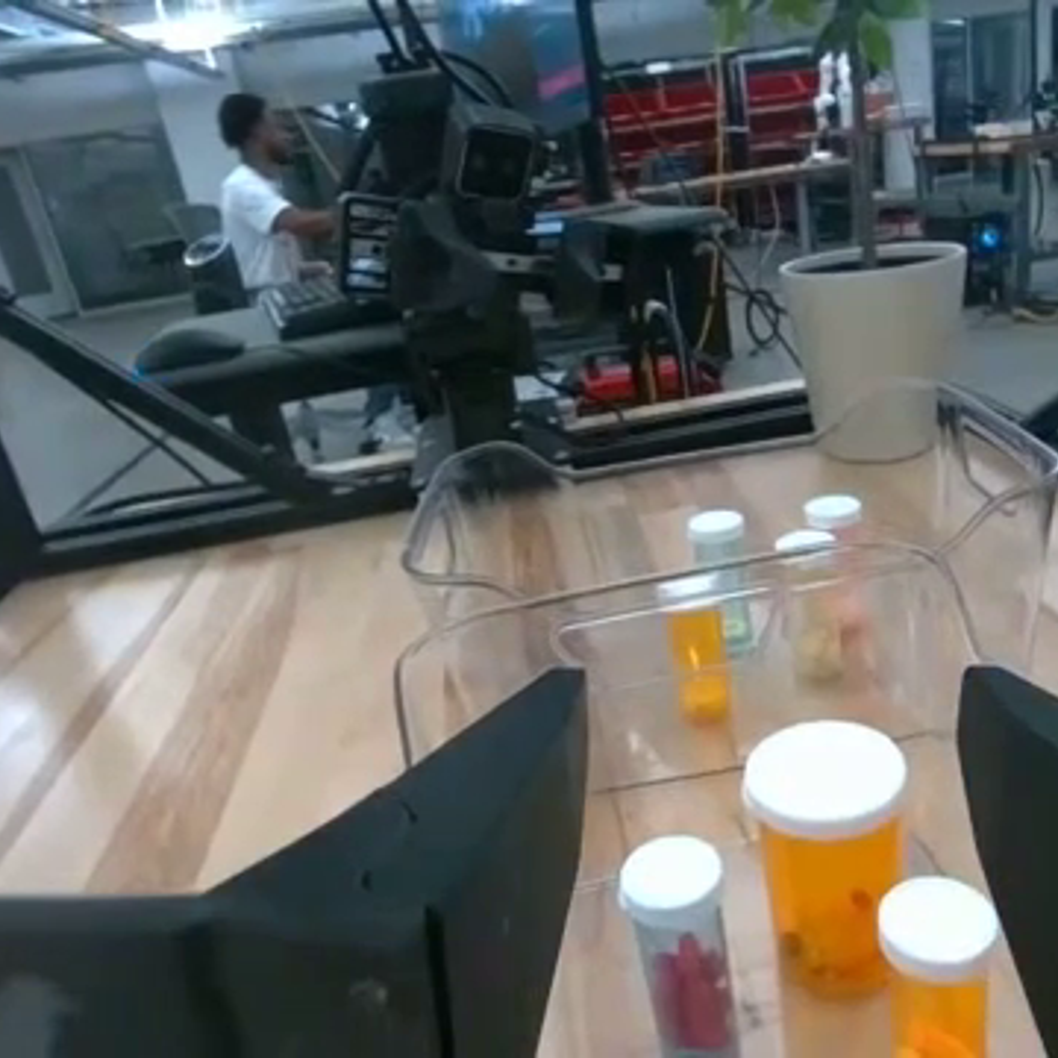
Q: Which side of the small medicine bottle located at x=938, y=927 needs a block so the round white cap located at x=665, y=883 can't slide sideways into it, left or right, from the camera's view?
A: Left.
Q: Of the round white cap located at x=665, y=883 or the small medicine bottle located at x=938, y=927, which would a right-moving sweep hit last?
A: The small medicine bottle.
